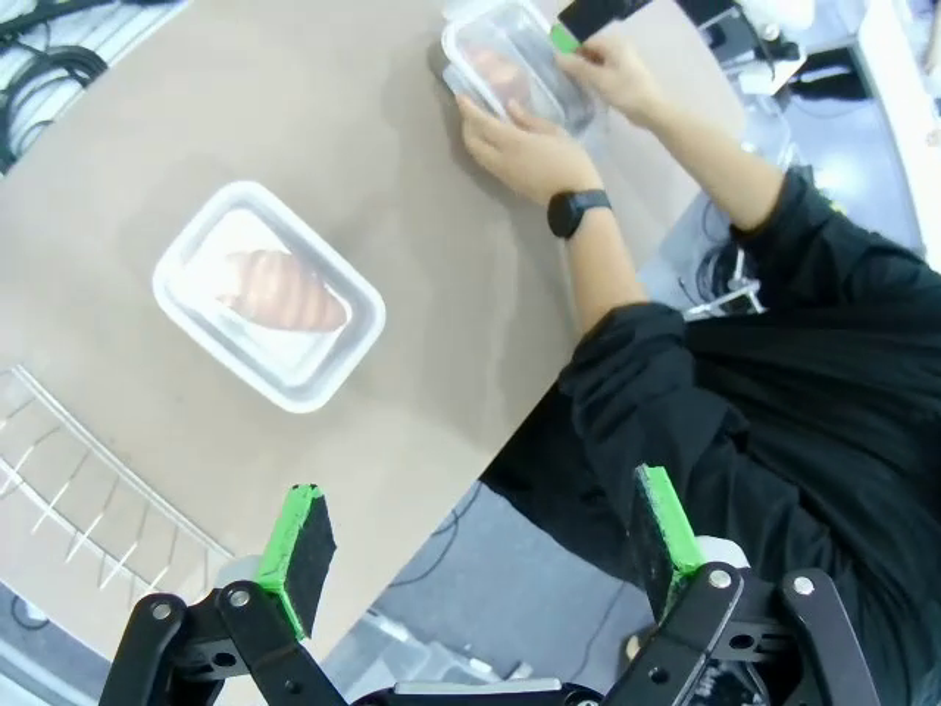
How wide is the croissant at (272, 293) from the gripper's point of view, in m? Return JSON.
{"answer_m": 0.066}
